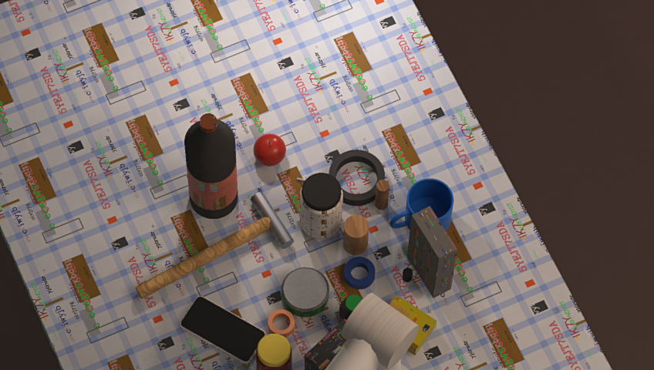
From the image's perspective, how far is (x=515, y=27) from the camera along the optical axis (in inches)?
216.34

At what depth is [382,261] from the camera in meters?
4.264

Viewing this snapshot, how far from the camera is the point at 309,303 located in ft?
13.748

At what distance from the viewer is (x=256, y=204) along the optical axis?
4.284 meters

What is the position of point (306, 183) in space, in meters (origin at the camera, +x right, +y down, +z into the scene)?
(-0.036, -0.003, 4.179)

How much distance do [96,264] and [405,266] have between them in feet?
1.816

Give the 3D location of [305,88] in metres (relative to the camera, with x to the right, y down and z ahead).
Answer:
(-0.041, -0.179, 4.407)

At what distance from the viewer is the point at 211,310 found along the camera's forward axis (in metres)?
4.211

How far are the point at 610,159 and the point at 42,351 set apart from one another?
1.340 meters

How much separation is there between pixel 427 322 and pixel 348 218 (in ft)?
0.760

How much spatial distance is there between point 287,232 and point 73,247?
1.262ft

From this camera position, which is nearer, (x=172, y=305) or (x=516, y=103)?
(x=172, y=305)

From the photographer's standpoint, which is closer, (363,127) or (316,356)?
(316,356)

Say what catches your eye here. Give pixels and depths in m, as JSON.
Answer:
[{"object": "can", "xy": [305, 292], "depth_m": 4.199}, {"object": "cylinder", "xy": [382, 194], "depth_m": 4.244}]

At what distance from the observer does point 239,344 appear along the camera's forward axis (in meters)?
4.185

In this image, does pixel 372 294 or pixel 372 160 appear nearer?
pixel 372 294

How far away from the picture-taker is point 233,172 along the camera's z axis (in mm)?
4168

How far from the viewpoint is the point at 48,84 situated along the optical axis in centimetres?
440.4
